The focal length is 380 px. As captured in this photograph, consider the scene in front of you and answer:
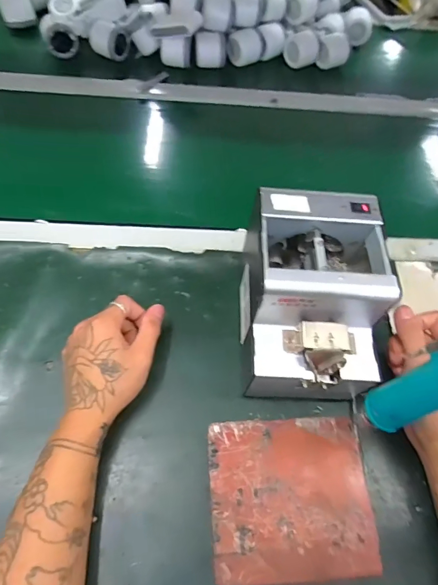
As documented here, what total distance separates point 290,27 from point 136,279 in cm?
67.0

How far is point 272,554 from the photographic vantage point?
0.321 meters

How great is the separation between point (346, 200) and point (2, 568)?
0.434m

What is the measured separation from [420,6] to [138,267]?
0.965m

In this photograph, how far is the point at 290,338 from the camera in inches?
14.66

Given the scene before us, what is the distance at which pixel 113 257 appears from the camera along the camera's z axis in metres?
0.497

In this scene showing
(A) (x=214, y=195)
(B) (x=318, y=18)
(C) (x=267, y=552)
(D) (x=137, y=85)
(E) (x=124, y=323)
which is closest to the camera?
(C) (x=267, y=552)

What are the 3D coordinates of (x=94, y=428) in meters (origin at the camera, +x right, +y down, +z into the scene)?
(-0.115, 0.126, 0.350)

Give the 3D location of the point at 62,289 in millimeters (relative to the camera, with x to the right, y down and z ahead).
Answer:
(-193, -4, 470)

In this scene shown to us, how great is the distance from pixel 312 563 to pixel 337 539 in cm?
2.9

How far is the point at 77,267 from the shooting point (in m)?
0.488

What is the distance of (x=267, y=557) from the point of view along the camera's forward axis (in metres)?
0.319

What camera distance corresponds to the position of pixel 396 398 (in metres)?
0.303

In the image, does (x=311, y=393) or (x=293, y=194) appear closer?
(x=293, y=194)

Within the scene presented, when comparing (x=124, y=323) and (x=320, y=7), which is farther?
(x=320, y=7)

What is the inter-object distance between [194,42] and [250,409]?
0.687 m

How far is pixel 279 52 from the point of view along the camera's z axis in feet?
2.560

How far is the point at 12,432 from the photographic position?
1.272ft

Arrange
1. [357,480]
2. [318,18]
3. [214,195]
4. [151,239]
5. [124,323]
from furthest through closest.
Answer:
[214,195], [318,18], [151,239], [124,323], [357,480]

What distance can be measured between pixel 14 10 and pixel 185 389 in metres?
0.843

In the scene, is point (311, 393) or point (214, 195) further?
point (214, 195)

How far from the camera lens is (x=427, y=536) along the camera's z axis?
372 mm

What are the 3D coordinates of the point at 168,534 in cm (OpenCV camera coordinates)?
(-4.8, 22.7, 35.6)
